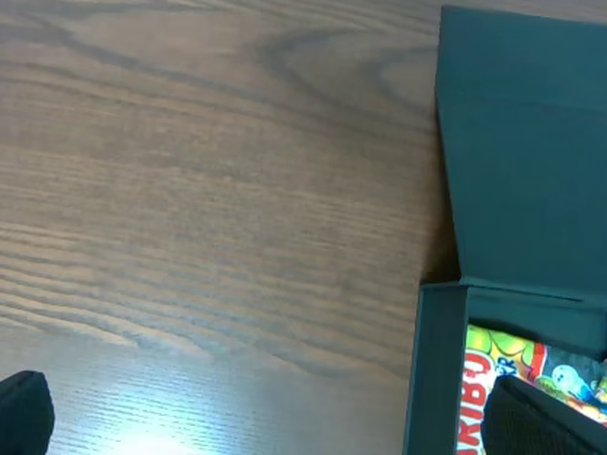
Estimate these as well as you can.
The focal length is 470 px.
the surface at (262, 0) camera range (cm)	40.5
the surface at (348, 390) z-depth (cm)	36.6
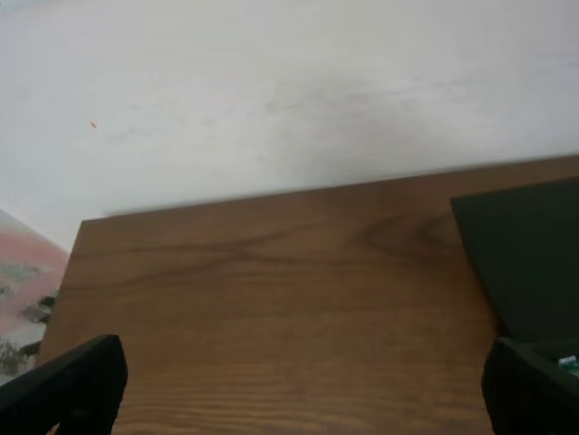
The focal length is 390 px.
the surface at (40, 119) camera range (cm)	62.0
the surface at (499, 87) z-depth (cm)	52.2
